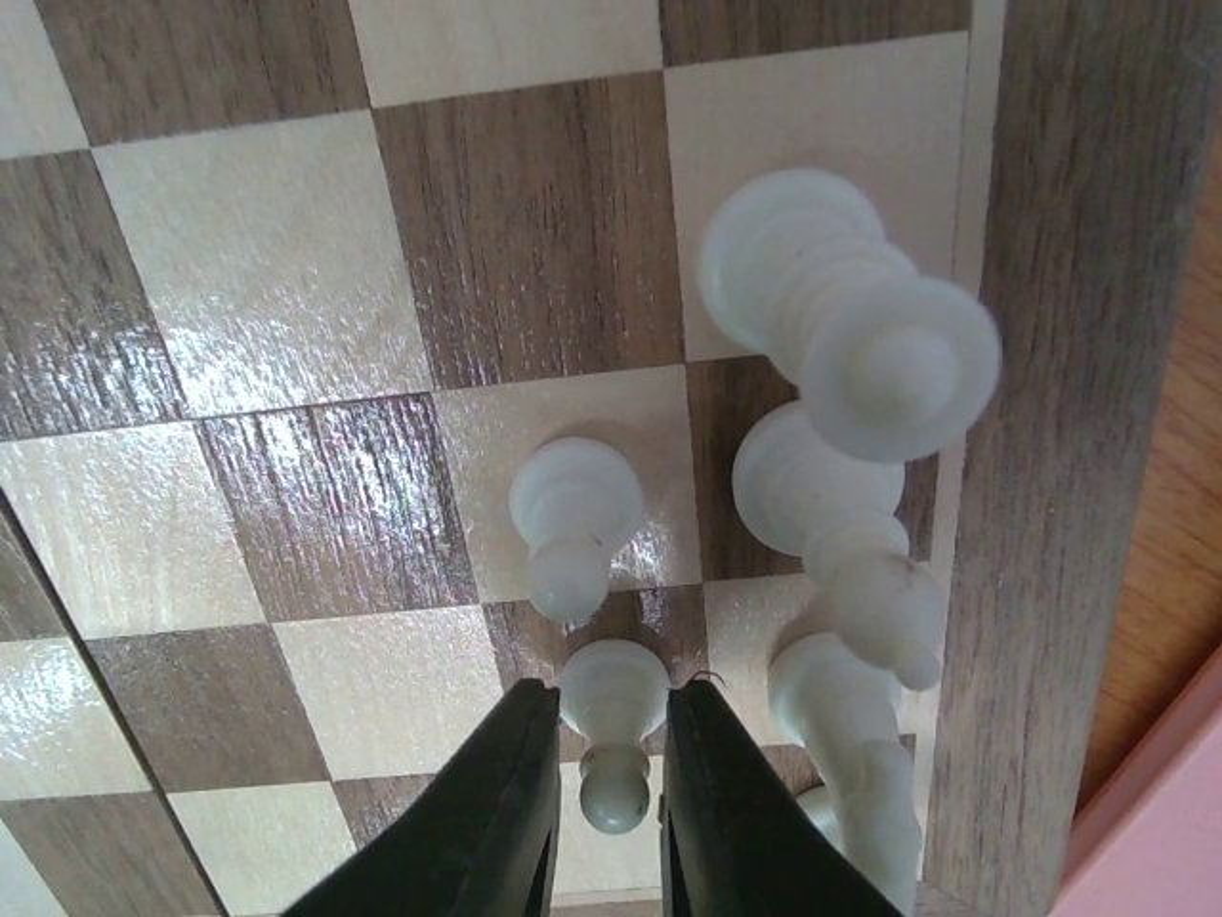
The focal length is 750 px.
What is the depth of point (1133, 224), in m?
0.079
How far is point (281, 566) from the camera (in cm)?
9.9
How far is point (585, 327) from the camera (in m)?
0.084
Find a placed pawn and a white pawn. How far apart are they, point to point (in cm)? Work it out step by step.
Placed pawn: at (575, 495), depth ≈ 8.8 cm
White pawn: at (816, 505), depth ≈ 8.0 cm
Offset across the image ≈ 2.6 cm
Depth offset = 8.8 - 8.0 = 0.8 cm
Straight-line distance = sqrt(offset across the image^2 + depth offset^2) = sqrt(2.6^2 + 0.8^2) = 2.7 cm
